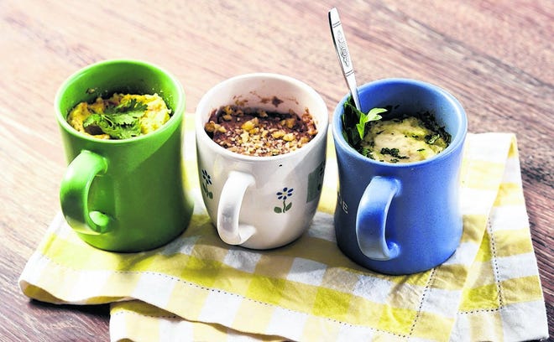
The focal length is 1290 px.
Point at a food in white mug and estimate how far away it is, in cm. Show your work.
Location: (259, 130)
Opposite edges: (204, 127), (316, 133)
Size in pixels = √((316 − 204)² + (133 − 127)²) = 112 px
Actual size ≈ 7.5 cm
Depth = focal length × actual size / size in pixels = 1290 × 7.5 / 112 = 86.4 cm
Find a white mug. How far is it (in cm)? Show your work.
Location: (261, 180)
Opposite edges: (258, 247), (264, 73)
Size in pixels = √((264 − 258)² + (247 − 73)²) = 174 px
Actual size ≈ 11.3 cm
Depth = focal length × actual size / size in pixels = 1290 × 11.3 / 174 = 83.8 cm
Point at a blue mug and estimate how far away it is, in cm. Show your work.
Location: (401, 191)
Opposite edges: (391, 273), (413, 80)
Size in pixels = √((413 − 391)² + (273 − 80)²) = 194 px
Actual size ≈ 12.5 cm
Depth = focal length × actual size / size in pixels = 1290 × 12.5 / 194 = 83.1 cm
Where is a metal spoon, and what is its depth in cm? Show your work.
Location: (343, 54)
Opposite edges: (331, 8), (358, 110)
Size in pixels = √((358 − 331)² + (110 − 8)²) = 106 px
Actual size ≈ 6.8 cm
Depth = focal length × actual size / size in pixels = 1290 × 6.8 / 106 = 82.8 cm
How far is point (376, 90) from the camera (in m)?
0.854
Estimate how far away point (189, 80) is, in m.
1.007
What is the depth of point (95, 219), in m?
0.840
